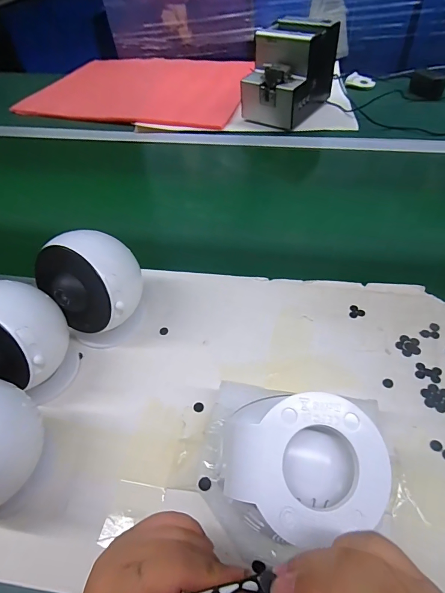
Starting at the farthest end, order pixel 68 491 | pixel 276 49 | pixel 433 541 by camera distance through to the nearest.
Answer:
pixel 276 49, pixel 68 491, pixel 433 541

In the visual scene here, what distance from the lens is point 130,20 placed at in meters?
1.04

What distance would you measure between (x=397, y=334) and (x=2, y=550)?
43.8cm

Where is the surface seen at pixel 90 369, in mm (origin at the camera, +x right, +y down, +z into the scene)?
(-148, 83, 388)

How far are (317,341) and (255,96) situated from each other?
0.59m

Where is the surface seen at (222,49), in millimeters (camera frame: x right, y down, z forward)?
(2, -719, 1049)

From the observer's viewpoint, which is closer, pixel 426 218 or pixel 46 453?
pixel 46 453

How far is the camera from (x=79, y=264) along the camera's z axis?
1.115 ft

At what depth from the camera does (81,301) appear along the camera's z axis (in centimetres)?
35.3

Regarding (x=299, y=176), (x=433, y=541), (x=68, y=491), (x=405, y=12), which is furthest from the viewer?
(x=299, y=176)

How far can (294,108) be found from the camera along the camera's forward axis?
28.19 inches

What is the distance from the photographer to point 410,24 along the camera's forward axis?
919mm

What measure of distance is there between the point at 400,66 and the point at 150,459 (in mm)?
1181

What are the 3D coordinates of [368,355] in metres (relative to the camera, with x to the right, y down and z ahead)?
(0.163, 0.067, 0.375)

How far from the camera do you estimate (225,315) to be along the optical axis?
16.52 inches

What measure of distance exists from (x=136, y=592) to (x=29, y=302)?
0.26 metres

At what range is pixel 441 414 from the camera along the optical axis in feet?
1.07

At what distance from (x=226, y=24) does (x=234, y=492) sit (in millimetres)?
1178

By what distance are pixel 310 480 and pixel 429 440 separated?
173 millimetres

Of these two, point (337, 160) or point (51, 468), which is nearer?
point (51, 468)

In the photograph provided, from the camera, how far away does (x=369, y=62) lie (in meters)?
0.99

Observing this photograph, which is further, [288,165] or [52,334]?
[288,165]

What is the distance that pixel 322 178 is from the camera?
3.692ft
